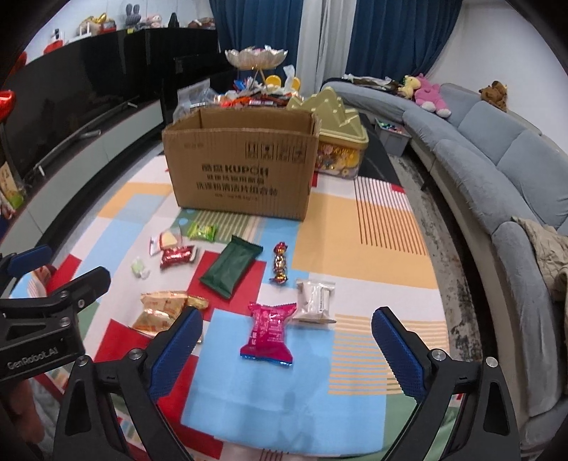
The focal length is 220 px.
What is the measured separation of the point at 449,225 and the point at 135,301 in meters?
1.415

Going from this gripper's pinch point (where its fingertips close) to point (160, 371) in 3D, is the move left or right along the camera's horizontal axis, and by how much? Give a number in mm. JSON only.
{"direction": "left", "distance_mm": 50}

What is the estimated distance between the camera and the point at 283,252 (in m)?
0.309

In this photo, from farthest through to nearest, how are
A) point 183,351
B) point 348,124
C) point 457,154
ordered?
point 457,154 > point 348,124 > point 183,351

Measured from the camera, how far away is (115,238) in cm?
31.8

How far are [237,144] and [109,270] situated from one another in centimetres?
29.1

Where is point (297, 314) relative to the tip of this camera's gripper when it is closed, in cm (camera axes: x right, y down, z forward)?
(1.0, 4.4, 11.1)

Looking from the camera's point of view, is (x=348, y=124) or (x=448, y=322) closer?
(x=348, y=124)

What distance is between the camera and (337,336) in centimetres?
24.6

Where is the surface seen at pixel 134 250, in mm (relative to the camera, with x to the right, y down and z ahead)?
(-258, 11, 305)

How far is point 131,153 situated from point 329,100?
1.703 m

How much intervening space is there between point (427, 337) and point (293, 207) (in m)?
0.287

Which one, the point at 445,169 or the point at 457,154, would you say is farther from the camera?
the point at 445,169

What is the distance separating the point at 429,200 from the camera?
3.845 feet

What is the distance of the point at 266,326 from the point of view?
21.9 cm

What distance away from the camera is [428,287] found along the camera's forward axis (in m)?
0.299

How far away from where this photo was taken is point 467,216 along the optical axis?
74.9 cm

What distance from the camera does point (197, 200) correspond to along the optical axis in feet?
1.157

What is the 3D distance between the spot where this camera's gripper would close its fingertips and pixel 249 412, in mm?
156

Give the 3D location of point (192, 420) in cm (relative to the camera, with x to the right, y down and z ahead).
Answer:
(-10.3, 19.2, 16.3)

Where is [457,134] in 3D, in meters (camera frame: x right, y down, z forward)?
(1.299, -0.837, 1.136)

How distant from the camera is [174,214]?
36.5 centimetres

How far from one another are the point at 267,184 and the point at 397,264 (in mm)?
242

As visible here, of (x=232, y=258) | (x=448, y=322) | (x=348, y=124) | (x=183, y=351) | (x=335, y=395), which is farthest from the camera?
(x=448, y=322)

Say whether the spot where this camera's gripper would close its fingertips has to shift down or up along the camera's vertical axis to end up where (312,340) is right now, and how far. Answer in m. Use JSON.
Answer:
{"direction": "down", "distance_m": 0.078}

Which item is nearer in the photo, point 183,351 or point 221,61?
point 183,351

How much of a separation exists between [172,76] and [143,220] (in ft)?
5.461
